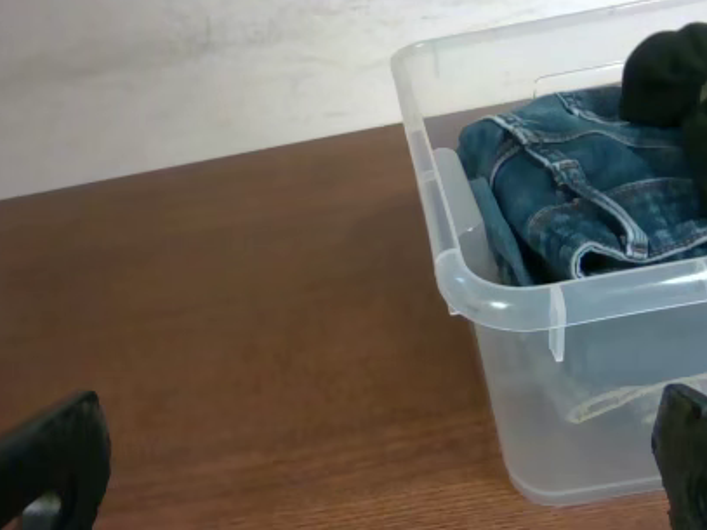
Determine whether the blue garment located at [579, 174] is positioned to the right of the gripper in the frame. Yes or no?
Yes.
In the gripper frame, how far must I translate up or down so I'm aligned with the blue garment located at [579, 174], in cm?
2.6 cm down.
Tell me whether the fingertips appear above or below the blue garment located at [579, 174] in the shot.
Below.
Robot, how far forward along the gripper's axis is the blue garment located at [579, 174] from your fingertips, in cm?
~17.7 cm.
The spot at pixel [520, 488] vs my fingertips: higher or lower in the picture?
Lower.
